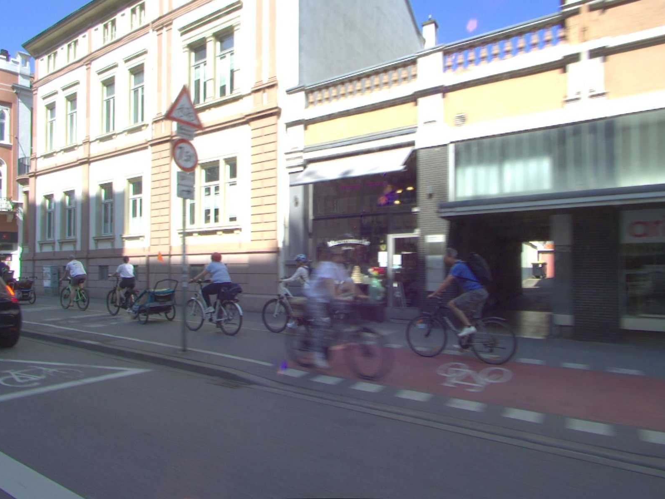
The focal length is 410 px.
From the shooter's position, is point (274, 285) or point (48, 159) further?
point (48, 159)

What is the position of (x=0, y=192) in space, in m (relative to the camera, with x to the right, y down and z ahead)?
(-23.85, -3.93, 29.24)

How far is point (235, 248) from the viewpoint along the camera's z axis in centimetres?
1323

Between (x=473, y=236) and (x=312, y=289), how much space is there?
6.65 meters

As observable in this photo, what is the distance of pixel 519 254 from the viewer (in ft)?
62.3

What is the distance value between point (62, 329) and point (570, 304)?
11.1 metres

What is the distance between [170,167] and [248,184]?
388cm

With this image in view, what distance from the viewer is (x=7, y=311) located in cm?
746

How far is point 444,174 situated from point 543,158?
2059 mm

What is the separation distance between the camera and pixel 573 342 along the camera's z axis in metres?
7.97

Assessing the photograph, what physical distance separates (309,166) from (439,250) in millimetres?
4371

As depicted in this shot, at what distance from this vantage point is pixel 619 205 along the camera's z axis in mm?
7017

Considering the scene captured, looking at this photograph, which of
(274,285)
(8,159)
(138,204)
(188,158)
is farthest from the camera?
(8,159)

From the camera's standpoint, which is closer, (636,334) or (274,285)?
(636,334)

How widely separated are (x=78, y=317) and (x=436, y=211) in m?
10.1

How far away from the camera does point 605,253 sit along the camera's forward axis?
7.85 m

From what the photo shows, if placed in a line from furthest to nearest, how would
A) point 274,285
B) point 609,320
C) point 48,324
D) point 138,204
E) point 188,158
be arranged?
point 138,204 → point 274,285 → point 48,324 → point 609,320 → point 188,158

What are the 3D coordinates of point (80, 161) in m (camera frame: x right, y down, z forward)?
(-11.26, -3.77, 18.22)

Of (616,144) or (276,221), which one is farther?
(276,221)

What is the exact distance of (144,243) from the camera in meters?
15.8

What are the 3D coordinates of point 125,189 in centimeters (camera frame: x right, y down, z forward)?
(-844, -234, 1662)

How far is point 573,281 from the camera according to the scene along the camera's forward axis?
815 centimetres

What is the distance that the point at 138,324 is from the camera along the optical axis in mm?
10127
